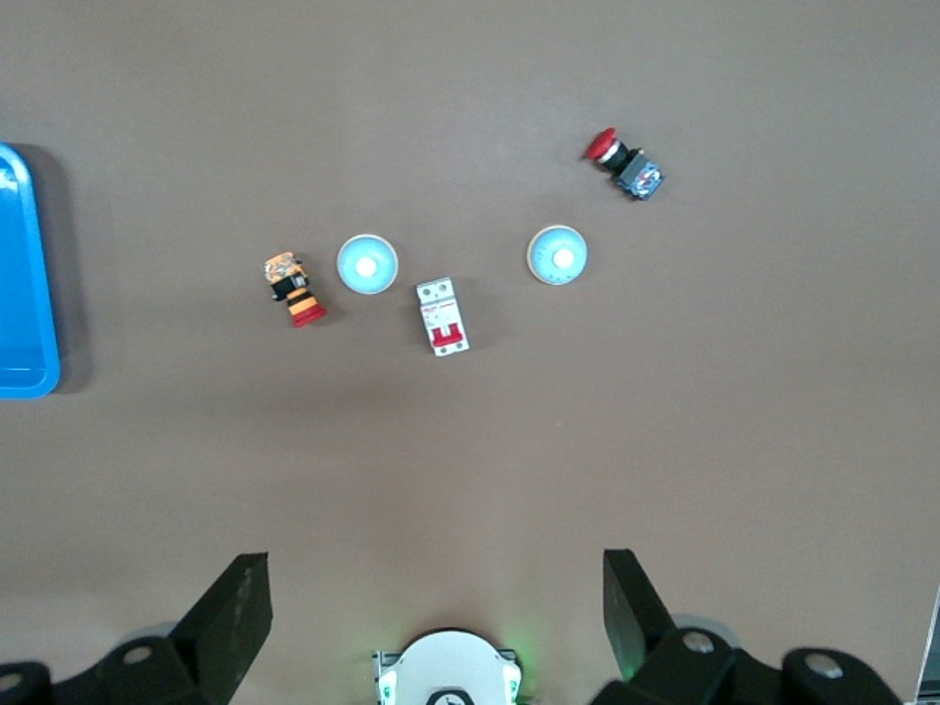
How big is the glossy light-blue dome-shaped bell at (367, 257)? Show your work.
Real span ≈ 6.2 cm
Opposite edges: (367, 234), (367, 294)
Span in the image = 294 - 234 = 60 px
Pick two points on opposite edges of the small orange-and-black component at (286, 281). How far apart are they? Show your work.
Real span ≈ 7.5 cm
Opposite edges: (274, 258), (309, 322)
Span in the image = √((309 - 274)² + (322 - 258)²) = 73 px
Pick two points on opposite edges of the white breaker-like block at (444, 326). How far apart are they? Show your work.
Real span ≈ 7.8 cm
Opposite edges: (431, 281), (452, 353)
Span in the image = √((452 - 431)² + (353 - 281)²) = 75 px
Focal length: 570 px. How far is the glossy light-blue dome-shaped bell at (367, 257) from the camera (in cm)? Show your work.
Distance from the camera = focal length × real span / span in the image = 570 × 6.2 / 60 = 58.9 cm
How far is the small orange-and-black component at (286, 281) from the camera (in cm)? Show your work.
Distance from the camera = focal length × real span / span in the image = 570 × 7.5 / 73 = 58.6 cm
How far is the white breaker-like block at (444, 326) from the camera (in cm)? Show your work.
Distance from the camera = focal length × real span / span in the image = 570 × 7.8 / 75 = 59.3 cm
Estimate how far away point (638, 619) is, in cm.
11.6
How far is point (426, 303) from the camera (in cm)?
58.6
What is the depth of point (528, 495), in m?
0.700
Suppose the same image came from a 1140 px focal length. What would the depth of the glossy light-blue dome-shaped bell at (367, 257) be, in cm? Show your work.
Distance from the camera = focal length × real span / span in the image = 1140 × 6.2 / 60 = 117.8 cm
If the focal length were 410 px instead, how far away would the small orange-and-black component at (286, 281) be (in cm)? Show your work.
Distance from the camera = focal length × real span / span in the image = 410 × 7.5 / 73 = 42.1 cm
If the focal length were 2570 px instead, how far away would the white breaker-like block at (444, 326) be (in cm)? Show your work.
Distance from the camera = focal length × real span / span in the image = 2570 × 7.8 / 75 = 267.3 cm
